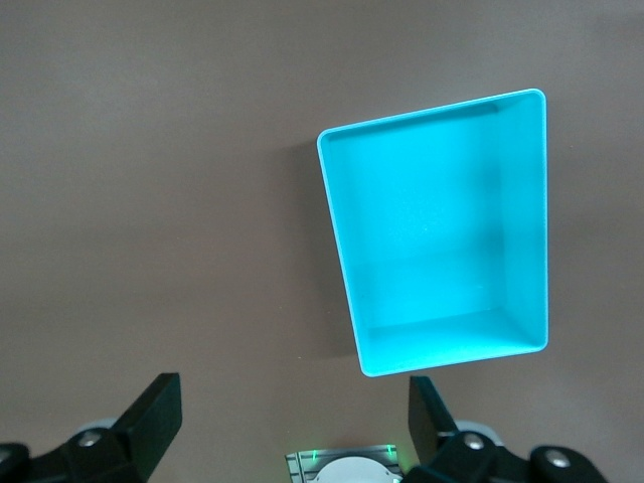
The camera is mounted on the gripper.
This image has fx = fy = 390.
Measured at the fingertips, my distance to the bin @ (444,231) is 431 millimetres.
